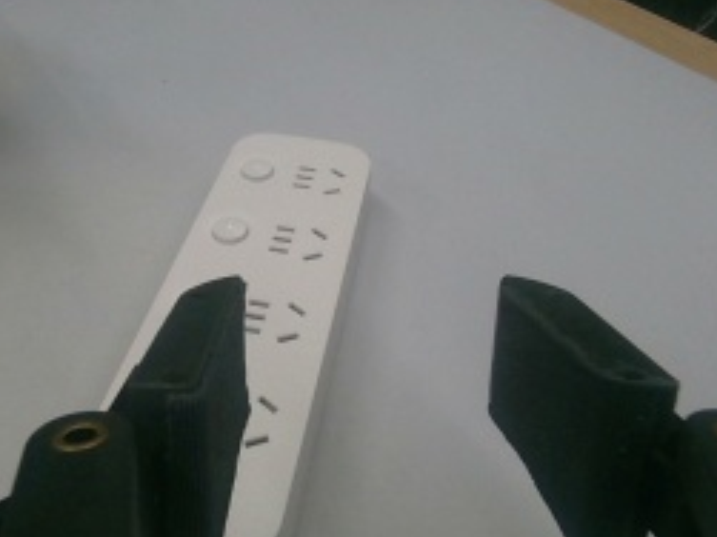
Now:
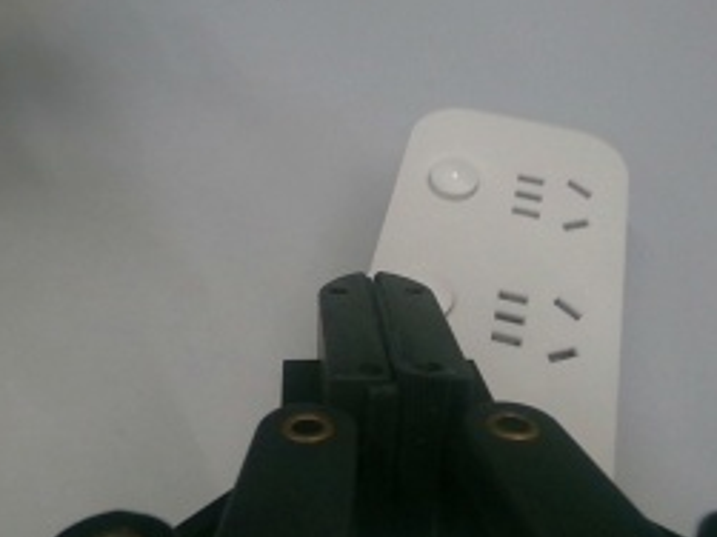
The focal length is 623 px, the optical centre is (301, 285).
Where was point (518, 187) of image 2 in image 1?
[298, 173]
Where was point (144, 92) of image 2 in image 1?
[61, 141]
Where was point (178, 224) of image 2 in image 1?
[80, 218]
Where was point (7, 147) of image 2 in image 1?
out of view
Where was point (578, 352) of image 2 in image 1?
[322, 255]
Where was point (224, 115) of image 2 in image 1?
[118, 153]
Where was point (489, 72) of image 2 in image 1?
[308, 124]
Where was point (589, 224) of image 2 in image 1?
[340, 190]
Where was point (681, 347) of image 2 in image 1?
[417, 275]
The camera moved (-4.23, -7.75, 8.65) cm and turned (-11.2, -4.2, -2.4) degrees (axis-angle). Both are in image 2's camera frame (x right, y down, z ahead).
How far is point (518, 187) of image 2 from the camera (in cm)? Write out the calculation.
Same point in image 1: (298, 173)
Lens distortion: small
With the camera's turn undone = (298, 173) rotated by (11.2, 4.2, 2.4) degrees = (353, 41)
Parallax in x = 353 - 518 = -165 px
Pixels from centre = 353 - 301 = 52 px
Depth = (focal length * move right - pixels from centre * move ahead) / parallax = (623 * (-4.23) - 52 * 8.65) / (-165) = (-2635.29 - 449.8) / (-165) = -3085.09 / (-165) = 18.7 cm
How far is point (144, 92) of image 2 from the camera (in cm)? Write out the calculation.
Same point in image 1: (61, 141)
Lens distortion: small
With the camera's turn undone = (61, 141) rotated by (11.2, 4.2, 2.4) degrees = (107, 1)
Parallax in y = 1 - 92 = -91 px
Pixels from centre = 1 - 285 = -284 px
Depth = (focal length * move down - pixels from centre * move ahead) / parallax = (623 * (-7.75) - (-284) * 8.65) / (-91) = (-4828.25 - (-2456.6)) / (-91) = -2371.65 / (-91) = 26.1 cm
